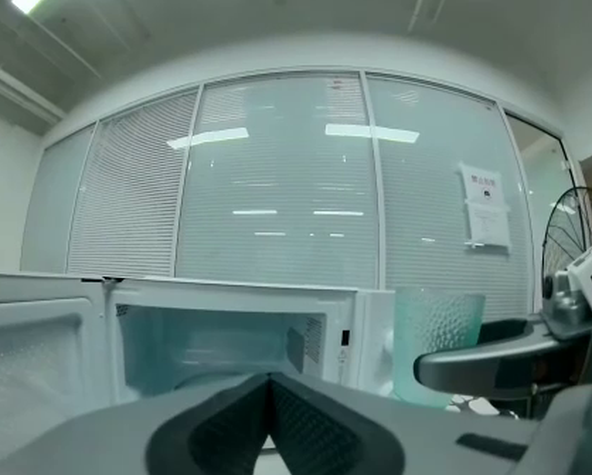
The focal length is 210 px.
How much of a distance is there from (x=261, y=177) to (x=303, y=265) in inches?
20.28

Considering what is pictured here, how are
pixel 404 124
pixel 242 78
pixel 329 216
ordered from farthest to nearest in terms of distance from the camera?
pixel 242 78 → pixel 404 124 → pixel 329 216

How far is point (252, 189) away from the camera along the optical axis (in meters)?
1.11

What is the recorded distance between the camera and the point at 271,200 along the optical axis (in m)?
1.09

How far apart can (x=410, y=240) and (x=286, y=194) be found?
65.8 cm

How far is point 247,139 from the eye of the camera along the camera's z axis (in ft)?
3.89

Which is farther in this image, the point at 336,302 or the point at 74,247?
the point at 74,247

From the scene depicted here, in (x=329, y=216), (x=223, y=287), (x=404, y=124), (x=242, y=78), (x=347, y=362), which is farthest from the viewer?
(x=242, y=78)

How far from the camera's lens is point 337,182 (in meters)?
1.11

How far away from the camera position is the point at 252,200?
109.9 centimetres

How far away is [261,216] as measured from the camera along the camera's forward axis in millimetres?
1080

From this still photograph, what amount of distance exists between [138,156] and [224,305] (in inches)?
60.52

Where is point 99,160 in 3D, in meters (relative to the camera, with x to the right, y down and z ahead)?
(-1.485, -0.667, 1.248)

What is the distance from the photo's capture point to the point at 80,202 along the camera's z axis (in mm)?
1181

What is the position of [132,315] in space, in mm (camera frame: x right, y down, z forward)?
(-242, 110, 247)

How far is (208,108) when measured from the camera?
126.3 centimetres

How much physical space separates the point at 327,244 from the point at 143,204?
3.666ft

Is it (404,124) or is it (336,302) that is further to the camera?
(404,124)

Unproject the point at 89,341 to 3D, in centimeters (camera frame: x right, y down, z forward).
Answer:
(-21.8, 10.4, 14.8)

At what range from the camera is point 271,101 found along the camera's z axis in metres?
1.24

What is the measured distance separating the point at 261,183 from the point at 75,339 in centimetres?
106.0

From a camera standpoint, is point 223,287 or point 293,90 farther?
point 293,90

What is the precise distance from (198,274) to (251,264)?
290mm
